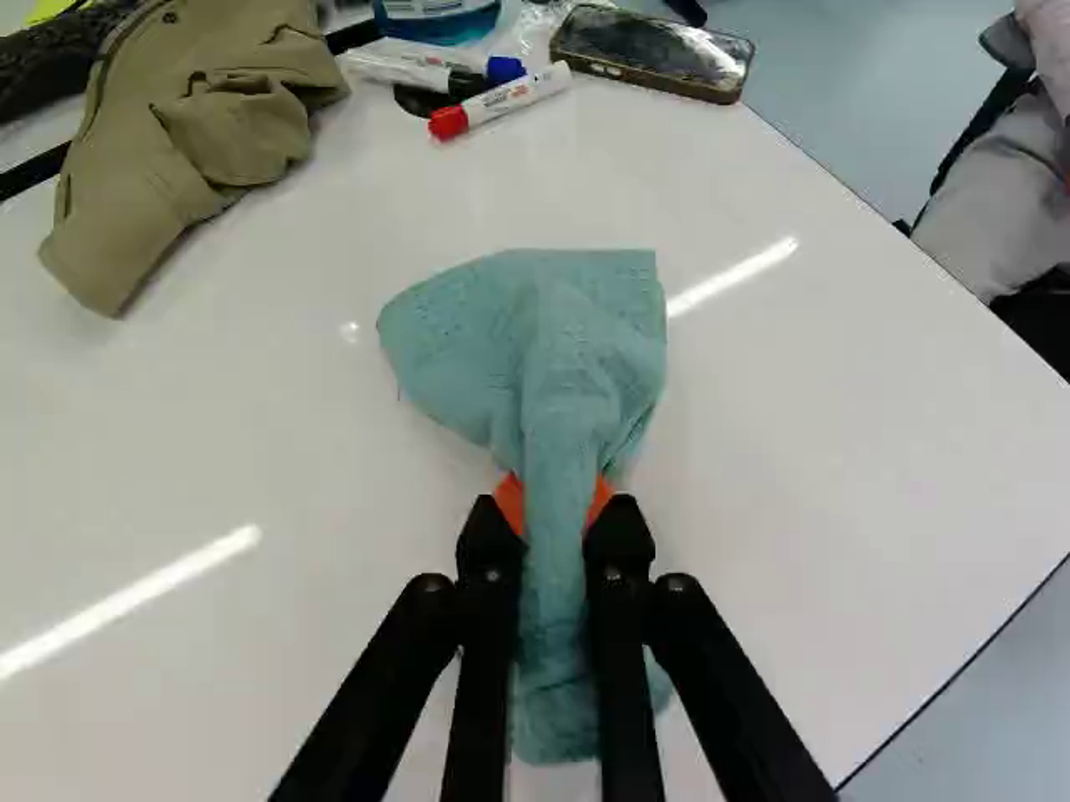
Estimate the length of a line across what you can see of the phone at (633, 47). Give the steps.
Real span ~ 16.2 cm
Edge pixels: (556, 30), (747, 74)
Span in the image = sqrt((747 - 556)**2 + (74 - 30)**2) = 196 px
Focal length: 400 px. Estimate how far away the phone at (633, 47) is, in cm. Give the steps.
Distance = focal length * real span / span in the image = 400 * 16.2 / 196 = 33.1 cm
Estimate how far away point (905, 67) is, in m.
1.591
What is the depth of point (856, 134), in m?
1.443
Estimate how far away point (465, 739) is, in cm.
8.5
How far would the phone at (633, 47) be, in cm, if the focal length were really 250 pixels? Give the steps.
Distance = focal length * real span / span in the image = 250 * 16.2 / 196 = 20.7 cm
